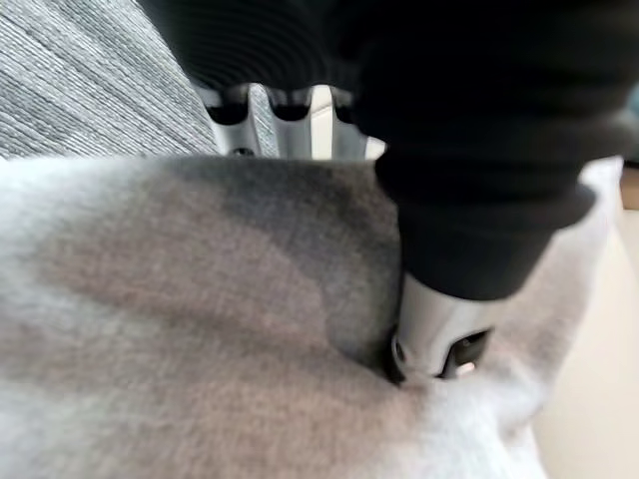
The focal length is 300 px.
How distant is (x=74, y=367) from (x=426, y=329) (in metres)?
0.123

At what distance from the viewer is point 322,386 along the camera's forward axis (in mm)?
123

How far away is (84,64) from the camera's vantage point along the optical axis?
0.432m

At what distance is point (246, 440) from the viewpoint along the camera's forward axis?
0.365ft

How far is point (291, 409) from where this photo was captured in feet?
0.389

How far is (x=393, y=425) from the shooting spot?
0.110 m

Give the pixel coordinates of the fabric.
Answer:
(199, 329)

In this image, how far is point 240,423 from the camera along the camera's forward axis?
11.2 cm

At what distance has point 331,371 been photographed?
12.4 cm

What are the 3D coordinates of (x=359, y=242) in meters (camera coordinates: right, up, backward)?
(0.011, 0.001, -0.105)

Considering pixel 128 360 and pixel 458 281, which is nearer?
pixel 458 281

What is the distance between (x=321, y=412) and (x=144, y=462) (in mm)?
63

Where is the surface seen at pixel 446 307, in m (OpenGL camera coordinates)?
(0.030, -0.015, -0.077)

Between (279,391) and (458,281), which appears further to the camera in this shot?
(279,391)

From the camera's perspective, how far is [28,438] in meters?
0.096

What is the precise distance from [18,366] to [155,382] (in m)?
0.046

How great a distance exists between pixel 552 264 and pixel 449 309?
2.26 inches
